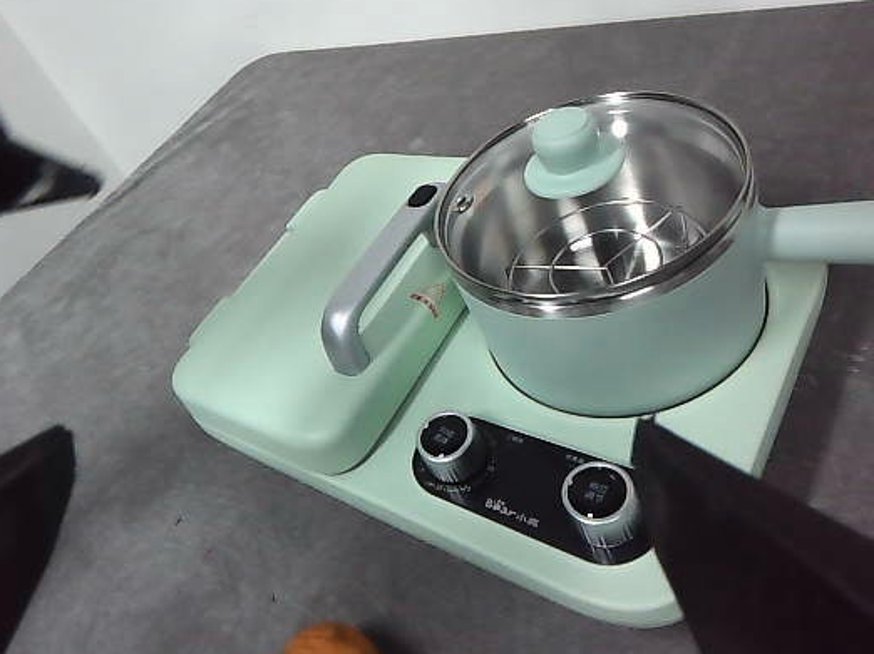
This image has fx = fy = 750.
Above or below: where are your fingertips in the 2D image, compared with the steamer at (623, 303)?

below

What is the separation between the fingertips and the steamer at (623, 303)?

9.7 inches

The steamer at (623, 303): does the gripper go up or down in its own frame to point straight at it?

down

